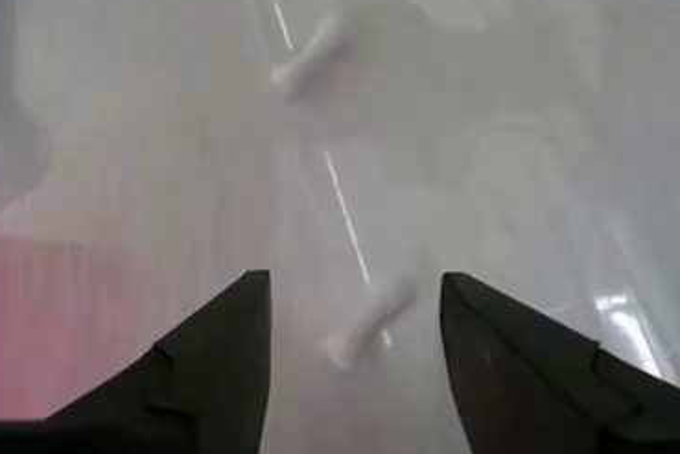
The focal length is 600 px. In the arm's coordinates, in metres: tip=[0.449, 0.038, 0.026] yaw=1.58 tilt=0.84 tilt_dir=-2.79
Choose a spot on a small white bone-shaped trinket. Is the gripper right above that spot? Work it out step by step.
Small white bone-shaped trinket: pixel (367, 323)
Going straight down, the gripper lands at: (390, 325)
Gap right in the picture ≈ -0.005 m
Gap up in the picture ≈ 0.001 m
Picture right, in the arm's axes = (cos(yaw), sin(yaw)) = (cos(1.58), sin(1.58)) = (-0.009, 1.000)
Picture up, in the arm's axes = (-sin(yaw), cos(yaw)) = (-1.000, -0.009)
Move = gap right × picture right + gap up × picture up = -0.005 × (-0.009, 1.000) + 0.001 × (-1.000, -0.009) = (-0.001, -0.005) m
Target = tip + move = (0.449, 0.038) + (-0.001, -0.005) = (0.448, 0.033) m
Distance to move = √((-0.001)² + (-0.005)²) = 0.005 m
Lined up (within 0.02 m)? 0.005 < 0.02, so yes
